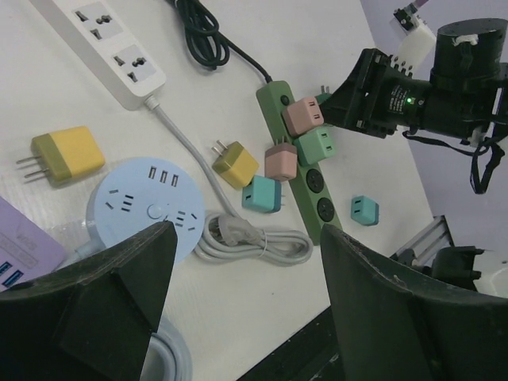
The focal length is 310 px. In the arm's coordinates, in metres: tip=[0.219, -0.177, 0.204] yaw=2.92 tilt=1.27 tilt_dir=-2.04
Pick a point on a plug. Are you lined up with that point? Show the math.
Plug: at (235, 166)
Where the gripper would land, going straight down: (129, 255)
Gap right in the image ≈ 0.103 m
Gap up in the image ≈ 0.109 m
Image right, in the arm's axes = (cos(yaw), sin(yaw)) = (cos(2.92), sin(2.92)) = (-0.976, 0.220)
Image up, in the arm's axes = (-sin(yaw), cos(yaw)) = (-0.220, -0.976)
Move = gap right · image right + gap up · image up = 0.103 · (-0.976, 0.220) + 0.109 · (-0.220, -0.976) = (-0.125, -0.084) m
New position = tip + move = (0.219, -0.177) + (-0.125, -0.084) = (0.094, -0.261) m
Distance to move = √((-0.125)² + (-0.084)²) = 0.151 m
Lined up (within 0.02 m)? 0.151 ≥ 0.02, so no
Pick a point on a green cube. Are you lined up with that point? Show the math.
Green cube: at (314, 146)
Where the gripper would land, going straight down: (129, 255)
Gap right in the image ≈ 0.202 m
Gap up in the image ≈ 0.151 m
Image right, in the arm's axes = (cos(yaw), sin(yaw)) = (cos(2.92), sin(2.92)) = (-0.976, 0.220)
Image up, in the arm's axes = (-sin(yaw), cos(yaw)) = (-0.220, -0.976)
Move = gap right · image right + gap up · image up = 0.202 · (-0.976, 0.220) + 0.151 · (-0.220, -0.976) = (-0.230, -0.103) m
New position = tip + move = (0.219, -0.177) + (-0.230, -0.103) = (-0.011, -0.280) m
Distance to move = √((-0.230)² + (-0.103)²) = 0.252 m
Lined up (within 0.02 m)? 0.252 ≥ 0.02, so no
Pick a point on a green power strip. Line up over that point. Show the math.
Green power strip: at (309, 188)
Where the gripper would land, going straight down: (129, 255)
Gap right in the image ≈ 0.227 m
Gap up in the image ≈ 0.107 m
Image right, in the arm's axes = (cos(yaw), sin(yaw)) = (cos(2.92), sin(2.92)) = (-0.976, 0.220)
Image up, in the arm's axes = (-sin(yaw), cos(yaw)) = (-0.220, -0.976)
Move = gap right · image right + gap up · image up = 0.227 · (-0.976, 0.220) + 0.107 · (-0.220, -0.976) = (-0.245, -0.054) m
New position = tip + move = (0.219, -0.177) + (-0.245, -0.054) = (-0.026, -0.231) m
Distance to move = √((-0.245)² + (-0.054)²) = 0.251 m
Already lined up (within 0.02 m)? 0.251 ≥ 0.02, so no
